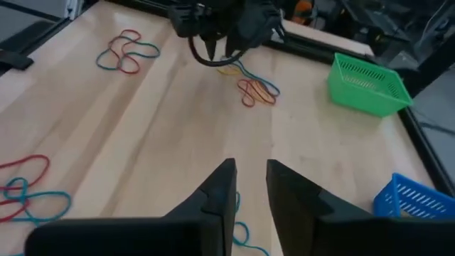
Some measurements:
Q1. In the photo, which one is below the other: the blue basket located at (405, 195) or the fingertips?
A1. The blue basket located at (405, 195)

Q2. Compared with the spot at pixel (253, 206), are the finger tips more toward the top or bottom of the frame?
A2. Top

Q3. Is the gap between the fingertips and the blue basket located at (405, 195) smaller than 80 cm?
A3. Yes

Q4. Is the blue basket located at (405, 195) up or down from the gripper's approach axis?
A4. Down

